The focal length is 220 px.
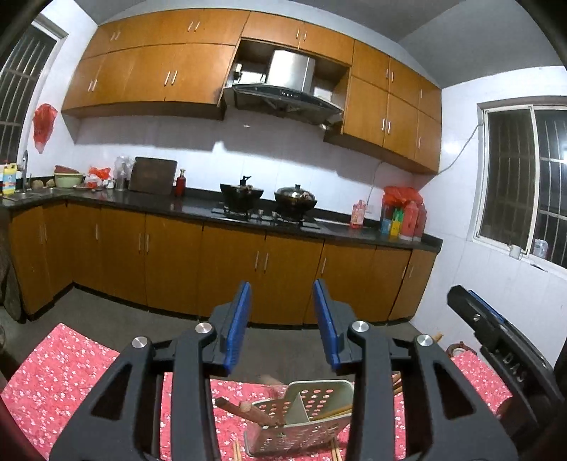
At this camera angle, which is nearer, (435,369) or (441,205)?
(435,369)

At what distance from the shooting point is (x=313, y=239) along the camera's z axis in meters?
1.379

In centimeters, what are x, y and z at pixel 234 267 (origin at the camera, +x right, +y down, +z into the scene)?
(-29.8, 22.9, 131.9)

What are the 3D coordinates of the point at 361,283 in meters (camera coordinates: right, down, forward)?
(0.589, 0.399, 1.529)

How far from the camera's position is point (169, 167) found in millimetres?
1597

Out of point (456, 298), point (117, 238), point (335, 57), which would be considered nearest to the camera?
point (456, 298)

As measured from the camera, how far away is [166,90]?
3.804ft

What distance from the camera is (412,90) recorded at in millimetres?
1478

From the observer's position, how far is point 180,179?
160.3 cm

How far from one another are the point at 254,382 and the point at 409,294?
1480 mm

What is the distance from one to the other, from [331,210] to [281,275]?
873 millimetres

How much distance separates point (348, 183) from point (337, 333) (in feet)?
6.608

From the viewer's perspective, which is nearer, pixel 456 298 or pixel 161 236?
pixel 456 298

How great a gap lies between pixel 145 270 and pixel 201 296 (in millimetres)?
424

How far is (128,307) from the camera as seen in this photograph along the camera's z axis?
123.5cm

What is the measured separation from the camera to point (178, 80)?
115.6cm

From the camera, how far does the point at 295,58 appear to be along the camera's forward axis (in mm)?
1322

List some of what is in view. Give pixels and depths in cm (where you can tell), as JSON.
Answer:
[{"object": "red flowered cloth", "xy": [64, 369]}, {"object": "grey floor", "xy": [106, 312], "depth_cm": 108.5}, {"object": "perforated metal utensil holder", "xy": [305, 422]}, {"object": "brown wooden handle", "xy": [248, 413]}]
